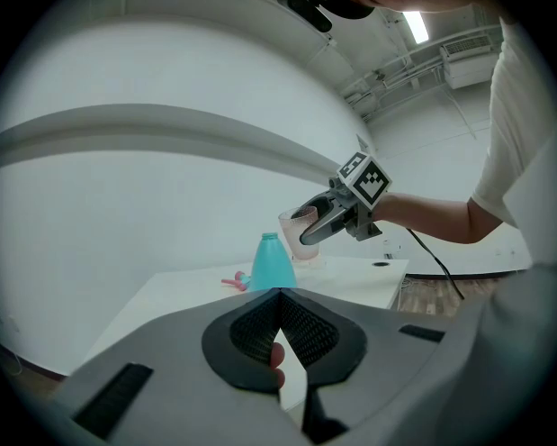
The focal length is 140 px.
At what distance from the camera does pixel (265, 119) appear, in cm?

71.3 cm

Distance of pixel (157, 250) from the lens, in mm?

487 mm

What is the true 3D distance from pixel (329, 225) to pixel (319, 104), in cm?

159.6 cm

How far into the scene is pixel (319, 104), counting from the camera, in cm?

113.5 cm

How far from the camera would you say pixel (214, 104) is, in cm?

52.7 cm

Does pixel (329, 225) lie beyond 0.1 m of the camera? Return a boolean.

true

